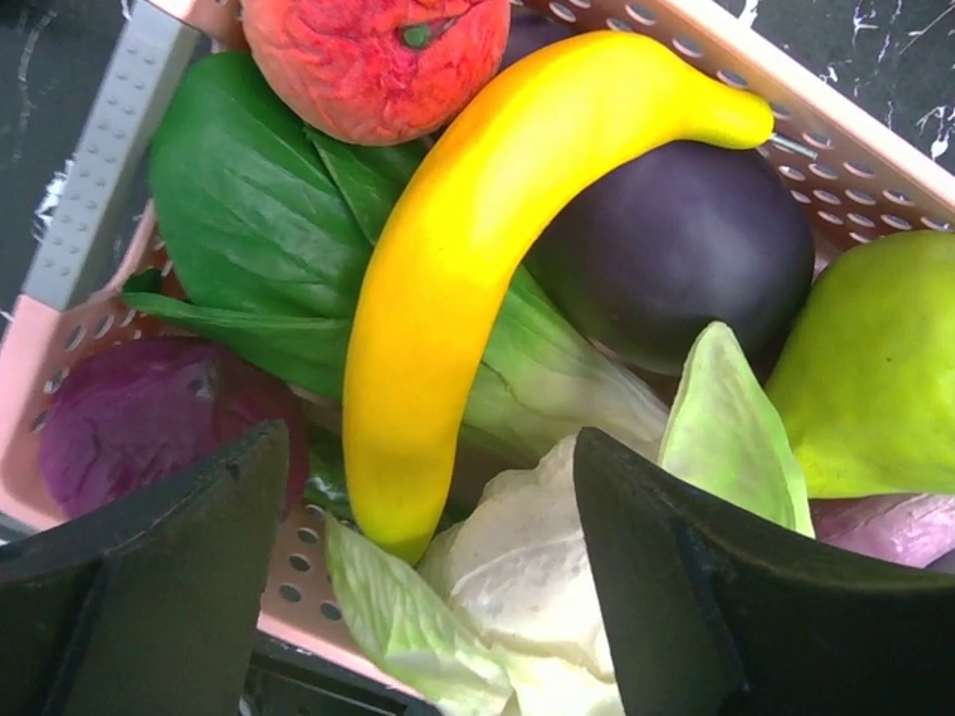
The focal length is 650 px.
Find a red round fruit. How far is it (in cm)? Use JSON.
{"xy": [376, 60], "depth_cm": 13.7}
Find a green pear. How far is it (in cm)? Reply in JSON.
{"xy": [928, 364], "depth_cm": 15.3}
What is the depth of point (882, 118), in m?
0.237
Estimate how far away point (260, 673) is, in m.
0.306
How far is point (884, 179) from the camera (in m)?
0.168
